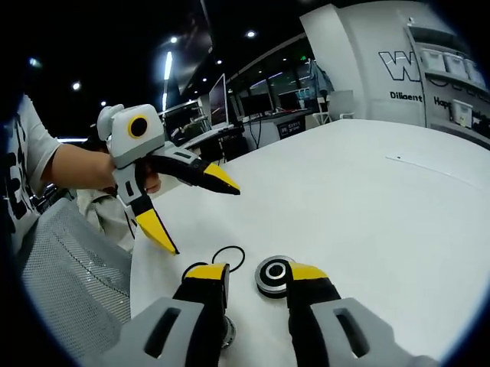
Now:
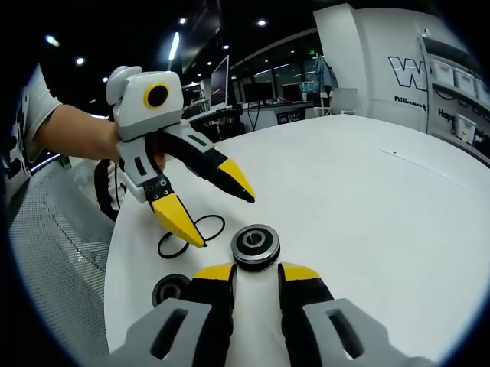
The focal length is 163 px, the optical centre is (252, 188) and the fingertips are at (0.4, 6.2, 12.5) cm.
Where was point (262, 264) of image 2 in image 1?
[283, 293]
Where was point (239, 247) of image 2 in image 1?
[262, 279]
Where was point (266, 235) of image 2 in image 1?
[286, 265]
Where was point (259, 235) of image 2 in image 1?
[281, 266]
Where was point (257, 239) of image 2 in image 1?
[279, 271]
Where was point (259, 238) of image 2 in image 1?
[280, 270]
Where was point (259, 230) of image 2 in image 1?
[280, 261]
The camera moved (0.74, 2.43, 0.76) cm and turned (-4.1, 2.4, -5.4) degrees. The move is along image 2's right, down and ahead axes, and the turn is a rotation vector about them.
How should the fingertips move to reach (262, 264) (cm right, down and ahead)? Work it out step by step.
In image 1: (283, 293)
Lens distortion: too large to triangulate
Estimated depth ≈ 12.1 cm
Right of the camera ≈ 0.8 cm
Down from the camera ≈ 6.1 cm
Offset = (right, down, depth) - fingertips = (0.8, 6.1, 12.1) - (0.4, 6.2, 12.5) = (0.4, -0.1, -0.4) cm
Is that point where the fingertips would close? yes
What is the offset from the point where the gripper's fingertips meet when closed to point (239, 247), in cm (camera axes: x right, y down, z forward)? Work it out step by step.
In image 1: (262, 279)
Lens distortion: too large to triangulate
Estimated depth ≈ 13.1 cm
Right of the camera ≈ -1.1 cm
Down from the camera ≈ 5.0 cm
Offset = (right, down, depth) - fingertips = (-1.1, 5.0, 13.1) - (0.4, 6.2, 12.5) = (-1.5, -1.2, 0.6) cm
Is that point where the fingertips would close? maybe
